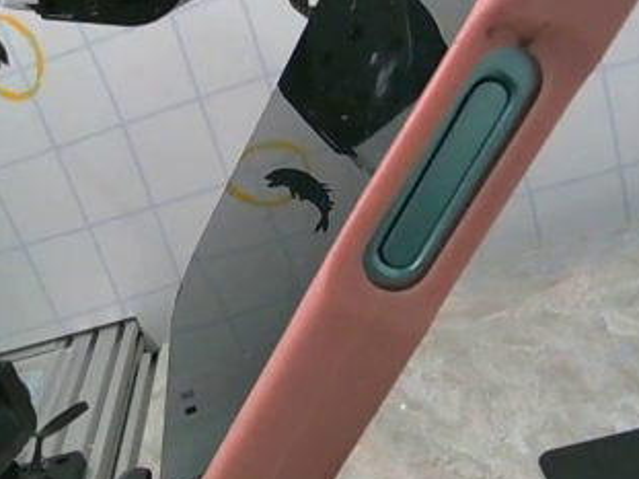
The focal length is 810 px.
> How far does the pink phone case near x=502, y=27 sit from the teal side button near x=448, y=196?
~0.5 in
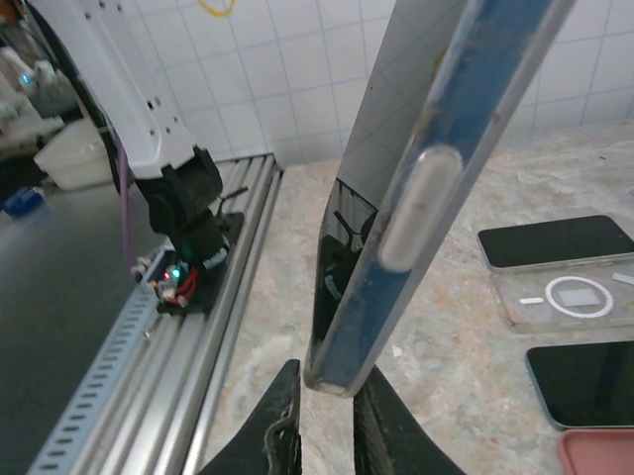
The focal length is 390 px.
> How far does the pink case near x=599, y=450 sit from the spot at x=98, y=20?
~20.4 in
